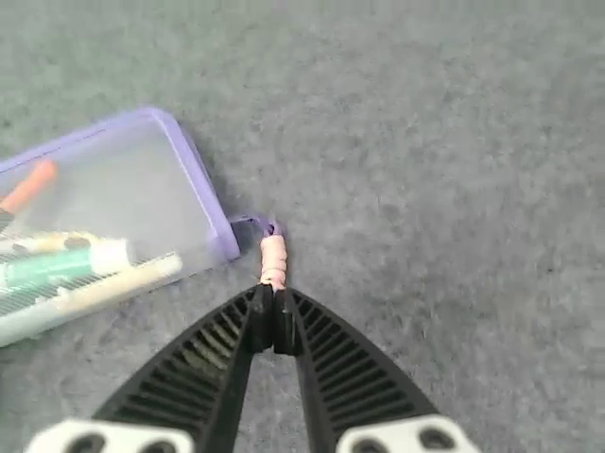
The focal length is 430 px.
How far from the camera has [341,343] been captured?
10.4cm

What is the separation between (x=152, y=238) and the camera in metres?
0.273

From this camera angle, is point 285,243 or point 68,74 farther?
point 68,74

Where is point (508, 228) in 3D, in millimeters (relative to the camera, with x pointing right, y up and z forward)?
(127, -1, 278)

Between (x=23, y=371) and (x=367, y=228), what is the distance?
21.4 centimetres

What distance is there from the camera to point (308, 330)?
0.110 meters

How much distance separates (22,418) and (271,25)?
0.352m

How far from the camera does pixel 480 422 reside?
21.9 cm

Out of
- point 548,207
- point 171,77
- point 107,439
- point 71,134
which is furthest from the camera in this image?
point 171,77

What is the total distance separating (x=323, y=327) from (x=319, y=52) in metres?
0.315

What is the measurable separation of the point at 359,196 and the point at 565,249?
134mm

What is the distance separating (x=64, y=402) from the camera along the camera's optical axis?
0.734 feet

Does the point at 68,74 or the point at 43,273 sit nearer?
the point at 43,273

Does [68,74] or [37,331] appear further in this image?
[68,74]

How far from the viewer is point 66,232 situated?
0.273m

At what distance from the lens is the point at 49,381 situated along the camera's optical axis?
22.9cm

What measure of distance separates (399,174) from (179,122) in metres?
0.172

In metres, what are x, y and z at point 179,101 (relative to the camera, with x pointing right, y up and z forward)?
(-0.106, 0.100, 0.341)

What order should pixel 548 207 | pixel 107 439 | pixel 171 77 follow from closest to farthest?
pixel 107 439 < pixel 548 207 < pixel 171 77

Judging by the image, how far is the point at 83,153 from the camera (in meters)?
0.311

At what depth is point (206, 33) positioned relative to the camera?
386 mm

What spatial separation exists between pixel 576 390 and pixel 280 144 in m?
0.239

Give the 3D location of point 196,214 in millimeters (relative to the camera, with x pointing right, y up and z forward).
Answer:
(-77, 8, 283)
